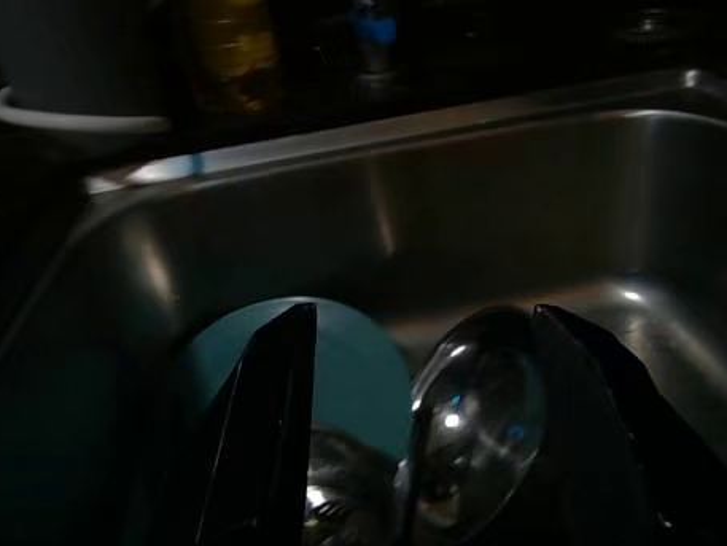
**Question:** How much distance separates the camera from the rounded steel bowl at [474, 433], in cm? A rough figure will do. Leave out the unit.
**Answer:** 45

**Question:** Which has more distance from the camera: point [159, 292] or point [5, 296]?
**Answer:** point [159, 292]

**Question:** Give me the range from the camera to point [247, 183]. Use cm. A rough figure will do. Leave out the unit.
**Answer:** 51

